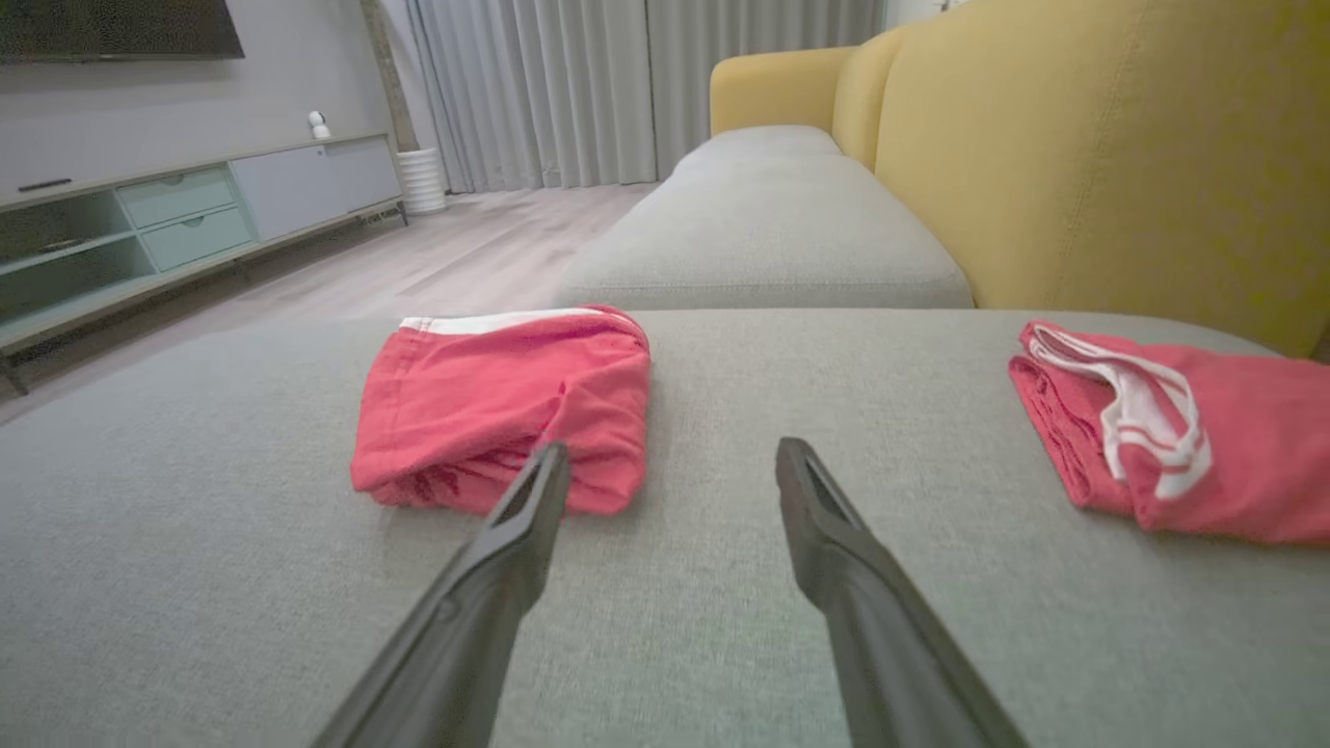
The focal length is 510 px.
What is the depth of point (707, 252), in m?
0.71
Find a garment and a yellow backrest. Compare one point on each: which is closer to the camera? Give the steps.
Garment: pixel (491, 385), depth: about 27.8 cm
Yellow backrest: pixel (1101, 152), depth: about 46.6 cm
Comparison: 27.8 < 46.6
Closer to the camera: garment
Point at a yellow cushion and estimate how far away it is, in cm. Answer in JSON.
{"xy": [856, 128], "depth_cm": 166.8}
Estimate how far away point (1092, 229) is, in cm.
49.7
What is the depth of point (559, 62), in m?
3.42
